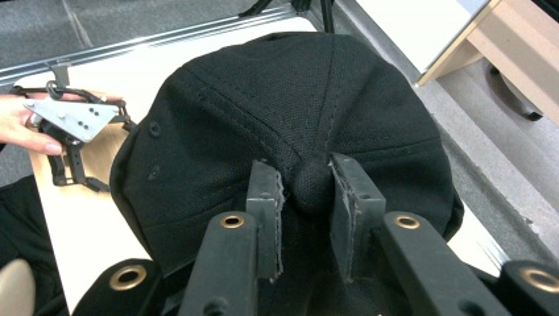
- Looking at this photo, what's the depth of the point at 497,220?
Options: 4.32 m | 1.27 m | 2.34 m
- 1.27 m
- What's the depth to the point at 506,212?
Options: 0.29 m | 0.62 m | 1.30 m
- 1.30 m
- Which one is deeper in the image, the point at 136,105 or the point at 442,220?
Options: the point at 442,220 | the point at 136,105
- the point at 136,105
